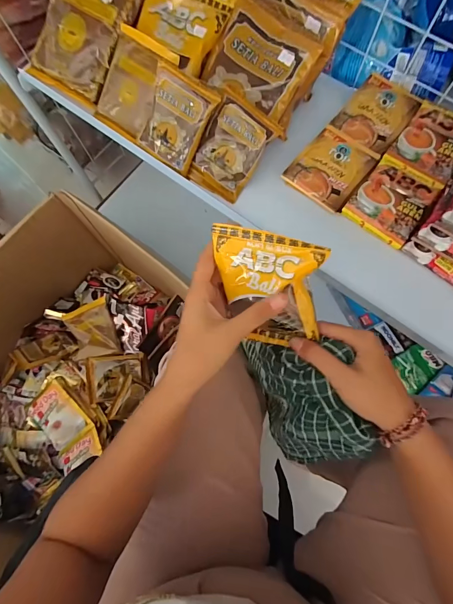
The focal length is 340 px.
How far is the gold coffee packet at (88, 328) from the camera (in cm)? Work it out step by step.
Opposite edges: (82, 305), (100, 356)
Actual size ≈ 11.1 cm
Apparent size = √((100 − 82)² + (356 − 305)²) = 54 px
Depth = focal length × actual size ÷ apparent size = 340 × 11.1 ÷ 54 = 69.9 cm
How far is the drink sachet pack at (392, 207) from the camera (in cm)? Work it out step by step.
Opposite edges: (414, 169), (369, 232)
Actual size ≈ 10.2 cm
Apparent size = √((414 − 369)² + (232 − 169)²) = 77 px
Depth = focal length × actual size ÷ apparent size = 340 × 10.2 ÷ 77 = 45.0 cm
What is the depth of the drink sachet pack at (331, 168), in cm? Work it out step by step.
Opposite edges: (352, 140), (308, 198)
Actual size ≈ 10.0 cm
Apparent size = √((352 − 308)² + (198 − 140)²) = 73 px
Depth = focal length × actual size ÷ apparent size = 340 × 10.0 ÷ 73 = 46.6 cm
